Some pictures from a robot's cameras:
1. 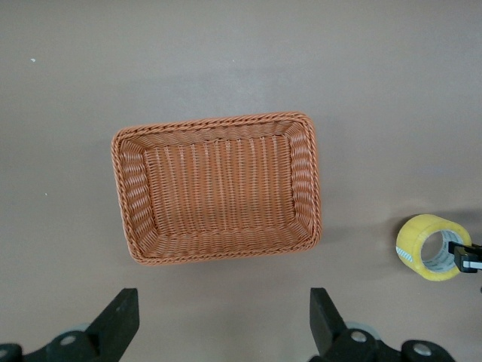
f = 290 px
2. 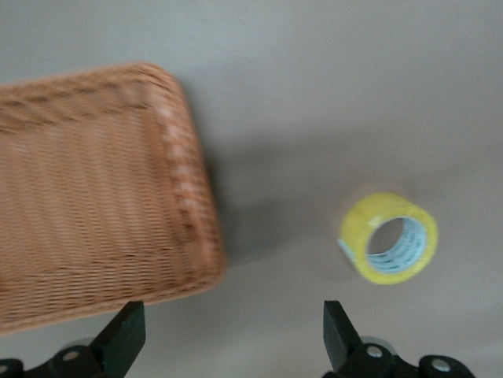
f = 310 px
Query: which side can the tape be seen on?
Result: Right.
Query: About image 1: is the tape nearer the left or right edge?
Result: Right.
